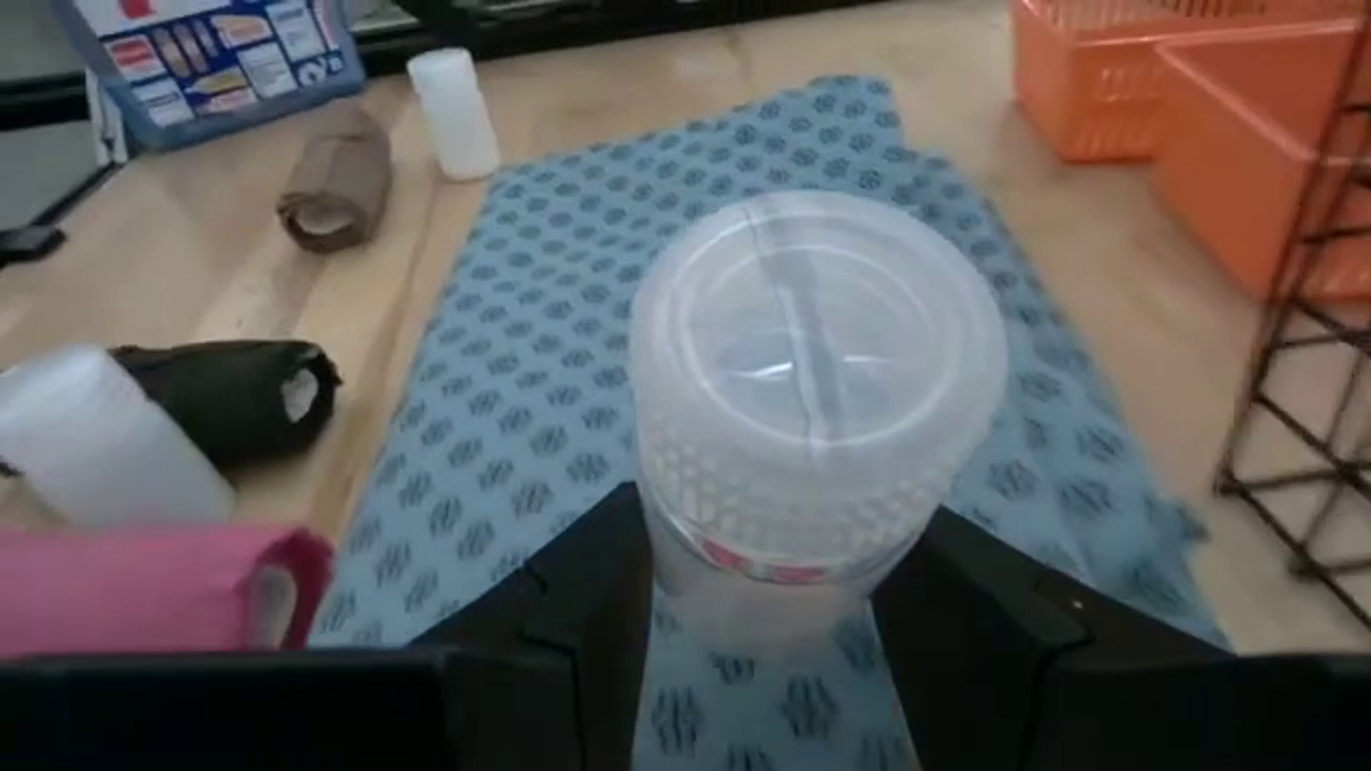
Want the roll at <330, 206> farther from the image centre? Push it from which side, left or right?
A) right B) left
A) right
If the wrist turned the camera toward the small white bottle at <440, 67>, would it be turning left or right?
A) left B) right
A) left
